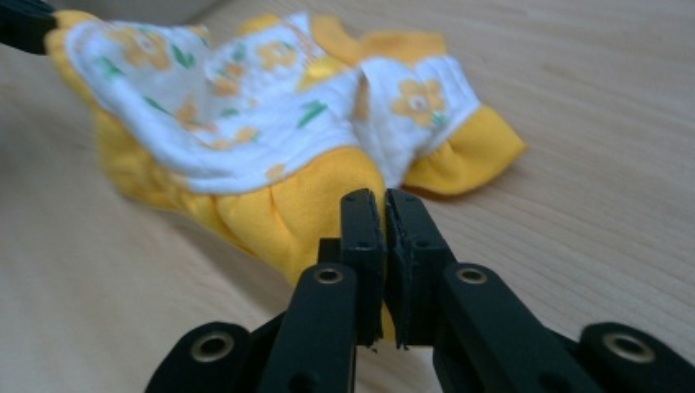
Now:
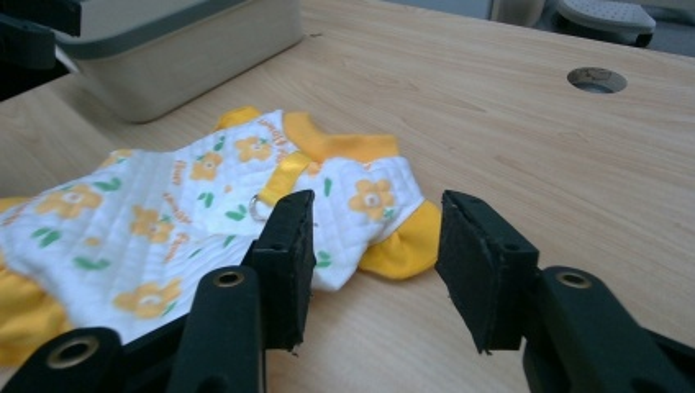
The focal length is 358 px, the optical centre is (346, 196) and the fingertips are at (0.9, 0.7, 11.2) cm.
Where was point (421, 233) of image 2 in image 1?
[479, 141]
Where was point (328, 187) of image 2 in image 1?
[366, 90]
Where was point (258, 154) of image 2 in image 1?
[283, 61]
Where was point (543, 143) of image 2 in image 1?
[604, 44]
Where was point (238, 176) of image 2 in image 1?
[263, 86]
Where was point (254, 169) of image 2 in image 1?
[280, 77]
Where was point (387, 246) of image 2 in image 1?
[437, 158]
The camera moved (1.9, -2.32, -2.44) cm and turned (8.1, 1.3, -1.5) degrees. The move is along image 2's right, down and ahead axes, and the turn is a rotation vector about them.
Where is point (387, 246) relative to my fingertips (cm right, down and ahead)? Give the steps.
In image 1: (437, 158)
Lens distortion: small
Without the rotation = (437, 158) rotated by (-8.1, -1.3, 1.5) degrees = (428, 211)
Shift in x = 428 - 387 = 41 px
Pixels from centre = 428 - 346 = 82 px
Depth = (focal length * move right - pixels from centre * move ahead) / shift = (358 * 1.9 - 82 * (-2.44)) / 41 = (680.2 - (-200.08)) / 41 = 880.28 / 41 = 21.5 cm
Right of the camera = (x - centre x) * depth / focal length = (387 - 346) * 21.5 / 358 = 2.5 cm
Down from the camera = (y - centre y) * depth / focal length = (246 - 196) * 21.5 / 358 = 3.0 cm
From the fingertips = (right, down, depth) - fingertips = (2.5, 3.0, 21.5) - (0.9, 0.7, 11.2) = (1.6, 2.3, 10.3) cm
If I closed now, would that point be between the fingertips? no
